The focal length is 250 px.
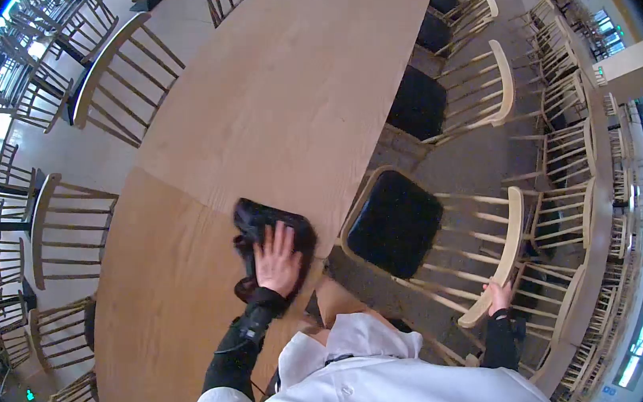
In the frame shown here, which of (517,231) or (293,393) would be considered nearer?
(293,393)

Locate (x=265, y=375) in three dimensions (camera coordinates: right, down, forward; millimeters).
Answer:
(-150, 463, 517)

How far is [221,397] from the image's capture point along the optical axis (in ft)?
0.759

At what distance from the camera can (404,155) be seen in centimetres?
98.5

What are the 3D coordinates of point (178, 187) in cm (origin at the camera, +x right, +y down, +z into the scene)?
(-36.9, -3.7, 55.6)

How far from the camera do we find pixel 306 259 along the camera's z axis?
569 mm

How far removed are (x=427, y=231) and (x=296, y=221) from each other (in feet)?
2.046

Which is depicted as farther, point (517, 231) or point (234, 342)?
point (517, 231)

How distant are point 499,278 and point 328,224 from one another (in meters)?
0.531

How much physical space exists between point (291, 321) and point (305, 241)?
8.48 inches

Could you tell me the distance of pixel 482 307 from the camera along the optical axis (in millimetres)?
522

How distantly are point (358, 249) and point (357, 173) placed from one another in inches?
16.54

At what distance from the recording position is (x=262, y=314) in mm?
413

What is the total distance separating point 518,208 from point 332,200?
22.34 inches

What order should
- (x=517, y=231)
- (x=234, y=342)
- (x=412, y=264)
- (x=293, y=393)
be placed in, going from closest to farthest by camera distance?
(x=293, y=393) → (x=234, y=342) → (x=517, y=231) → (x=412, y=264)

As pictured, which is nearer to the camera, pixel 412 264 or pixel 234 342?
pixel 234 342

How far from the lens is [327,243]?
581 mm

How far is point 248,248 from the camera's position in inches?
21.59

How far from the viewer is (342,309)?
0.774m

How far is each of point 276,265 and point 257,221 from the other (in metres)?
0.113

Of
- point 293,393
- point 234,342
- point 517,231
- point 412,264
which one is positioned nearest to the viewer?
point 293,393

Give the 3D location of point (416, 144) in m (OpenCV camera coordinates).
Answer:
(0.413, -0.250, 0.993)

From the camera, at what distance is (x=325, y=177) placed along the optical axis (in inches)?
23.35
